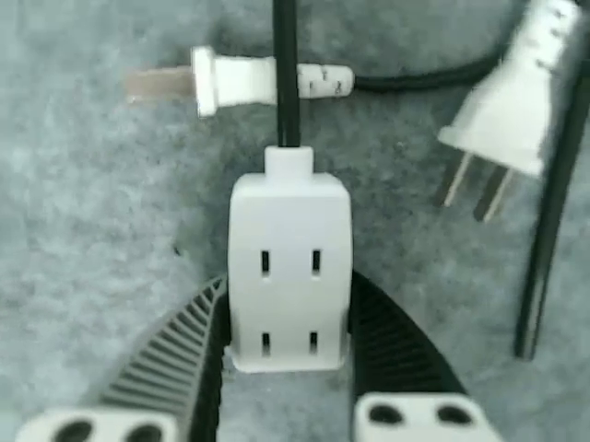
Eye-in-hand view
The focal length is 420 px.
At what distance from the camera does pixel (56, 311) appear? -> 12.3 cm.
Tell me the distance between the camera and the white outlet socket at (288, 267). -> Maybe 10.0 cm.
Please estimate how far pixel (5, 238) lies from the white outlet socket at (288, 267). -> Approximately 8.3 cm.
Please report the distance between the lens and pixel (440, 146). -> Pixel (440, 146) sits about 11.4 cm away.
